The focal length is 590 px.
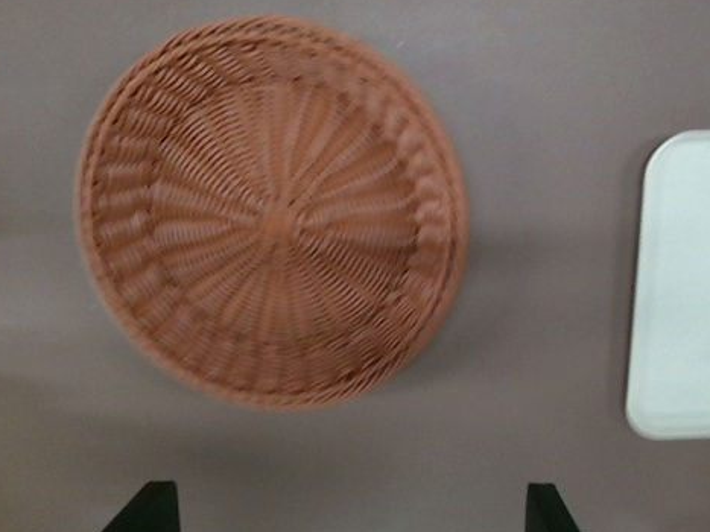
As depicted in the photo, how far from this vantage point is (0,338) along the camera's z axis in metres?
0.55

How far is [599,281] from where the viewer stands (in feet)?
1.60

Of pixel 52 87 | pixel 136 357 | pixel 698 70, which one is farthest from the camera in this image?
pixel 136 357

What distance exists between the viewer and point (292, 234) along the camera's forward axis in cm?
49.2

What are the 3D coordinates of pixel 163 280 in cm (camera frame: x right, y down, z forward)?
(-15.9, 1.3, 50.7)

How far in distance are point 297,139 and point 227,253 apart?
0.11 m

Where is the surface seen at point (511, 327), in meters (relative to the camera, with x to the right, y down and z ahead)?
(0.137, 0.054, 0.504)

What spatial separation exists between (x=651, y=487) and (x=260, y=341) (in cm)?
39.0

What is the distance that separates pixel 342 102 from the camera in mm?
460

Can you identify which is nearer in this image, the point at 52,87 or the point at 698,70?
the point at 698,70

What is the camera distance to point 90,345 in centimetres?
54.5

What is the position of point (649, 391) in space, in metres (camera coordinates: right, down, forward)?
(0.265, 0.113, 0.504)

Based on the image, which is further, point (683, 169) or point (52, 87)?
point (52, 87)

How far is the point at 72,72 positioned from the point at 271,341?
0.869ft

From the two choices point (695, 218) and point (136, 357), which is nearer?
point (695, 218)

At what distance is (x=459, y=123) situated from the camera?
470mm

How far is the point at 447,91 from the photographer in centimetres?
46.5

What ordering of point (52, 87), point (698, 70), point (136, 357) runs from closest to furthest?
point (698, 70) → point (52, 87) → point (136, 357)

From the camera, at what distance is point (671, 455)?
0.52m

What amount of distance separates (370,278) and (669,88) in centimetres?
27.9

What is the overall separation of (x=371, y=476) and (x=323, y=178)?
11.09 inches

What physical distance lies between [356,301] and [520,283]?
5.53 inches

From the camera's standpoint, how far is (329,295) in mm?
501
